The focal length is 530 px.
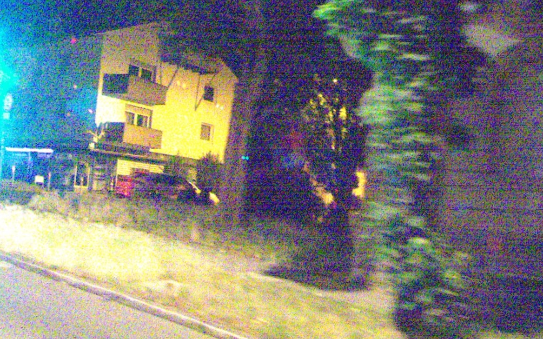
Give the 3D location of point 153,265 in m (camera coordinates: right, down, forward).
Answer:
(-1.57, 1.27, 7.62)

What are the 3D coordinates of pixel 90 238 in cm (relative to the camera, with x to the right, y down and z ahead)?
(-286, 110, 927)

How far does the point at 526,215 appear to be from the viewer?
700 centimetres

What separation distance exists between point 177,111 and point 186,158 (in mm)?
4738

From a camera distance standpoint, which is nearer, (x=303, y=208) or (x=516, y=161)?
(x=516, y=161)

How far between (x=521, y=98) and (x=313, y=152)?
1741 centimetres

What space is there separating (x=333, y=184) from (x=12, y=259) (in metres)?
16.8

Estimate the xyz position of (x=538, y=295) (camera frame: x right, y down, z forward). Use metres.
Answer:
(3.67, 1.67, 6.80)

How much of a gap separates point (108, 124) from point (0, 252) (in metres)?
25.9

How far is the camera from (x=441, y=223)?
5.33m

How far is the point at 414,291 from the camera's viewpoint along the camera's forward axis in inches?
195

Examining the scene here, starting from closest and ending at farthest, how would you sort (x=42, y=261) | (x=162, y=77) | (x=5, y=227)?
(x=42, y=261) < (x=5, y=227) < (x=162, y=77)

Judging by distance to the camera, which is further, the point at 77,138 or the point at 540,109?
the point at 77,138

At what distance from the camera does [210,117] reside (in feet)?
130

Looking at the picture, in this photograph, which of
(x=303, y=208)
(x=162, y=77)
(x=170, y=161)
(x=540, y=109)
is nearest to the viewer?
(x=540, y=109)

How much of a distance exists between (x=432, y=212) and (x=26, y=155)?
3732cm

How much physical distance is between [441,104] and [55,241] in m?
6.21

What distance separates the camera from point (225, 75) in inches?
1601

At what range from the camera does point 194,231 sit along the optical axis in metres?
12.1

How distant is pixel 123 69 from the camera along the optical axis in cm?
3452

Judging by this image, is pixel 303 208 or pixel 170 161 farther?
pixel 170 161

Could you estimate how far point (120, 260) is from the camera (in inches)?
310

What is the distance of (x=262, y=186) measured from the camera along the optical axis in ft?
75.0
